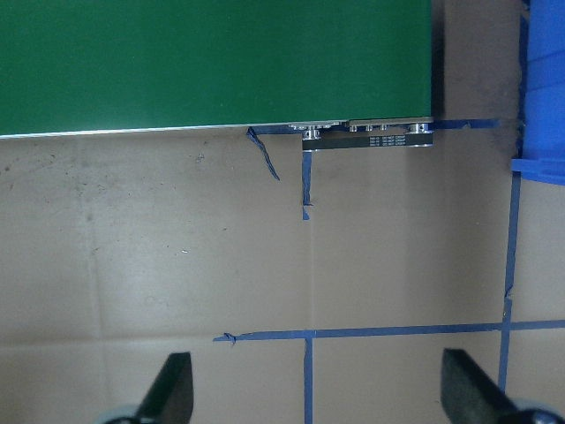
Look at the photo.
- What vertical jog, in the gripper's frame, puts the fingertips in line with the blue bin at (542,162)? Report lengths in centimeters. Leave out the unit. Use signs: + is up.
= 7.9
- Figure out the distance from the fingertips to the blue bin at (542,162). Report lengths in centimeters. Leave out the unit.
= 36.4
